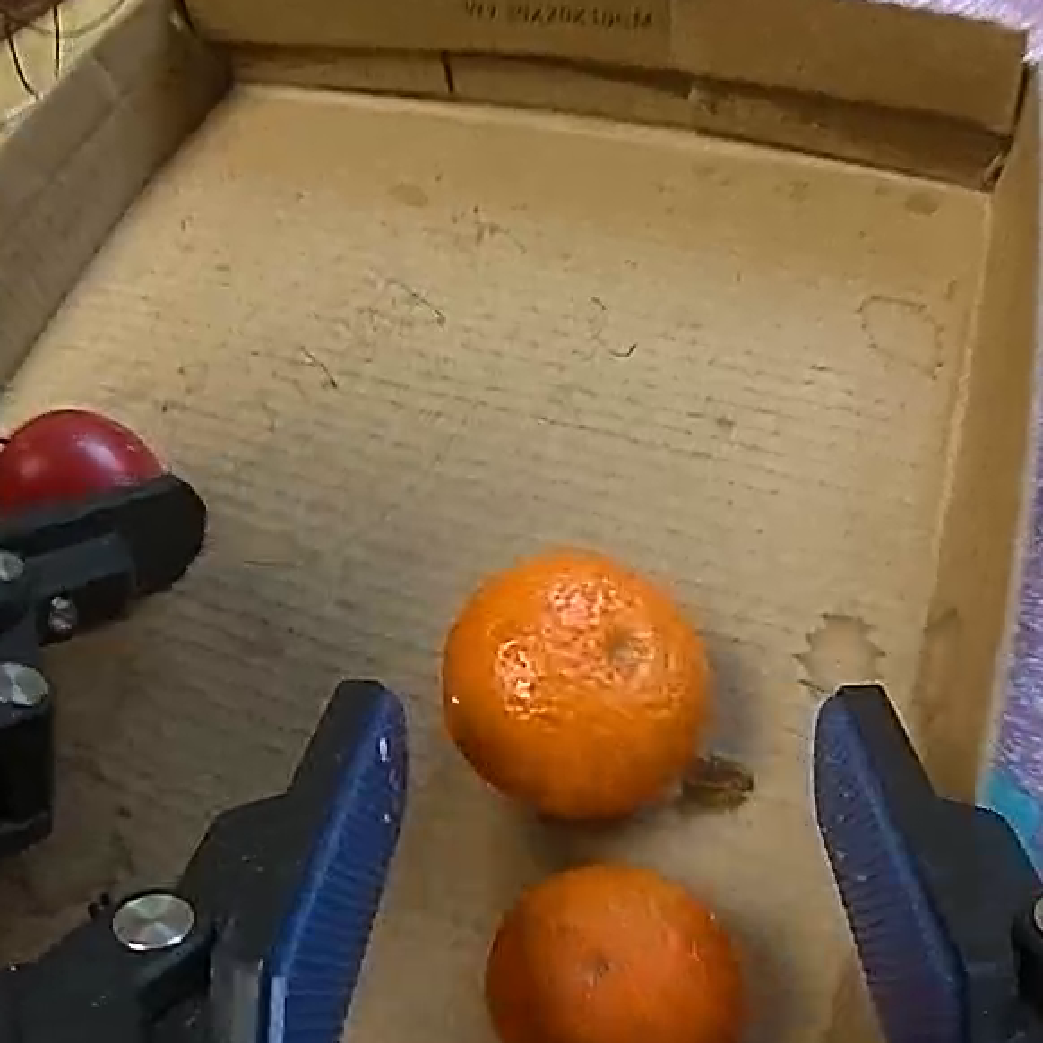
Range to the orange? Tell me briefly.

Somewhere near 13.7 cm.

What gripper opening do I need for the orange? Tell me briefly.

Maybe 3.7 cm.

